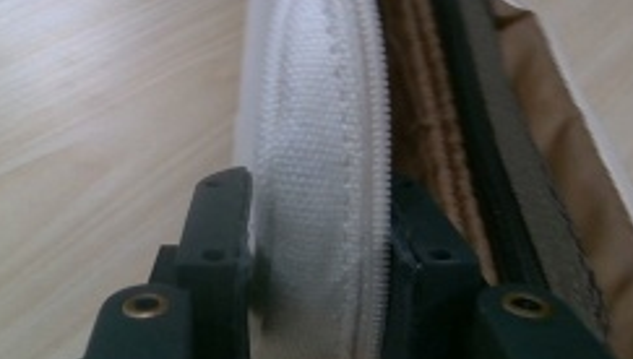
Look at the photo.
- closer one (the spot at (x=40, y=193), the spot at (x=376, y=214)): The spot at (x=376, y=214).
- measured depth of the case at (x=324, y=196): 3 in.
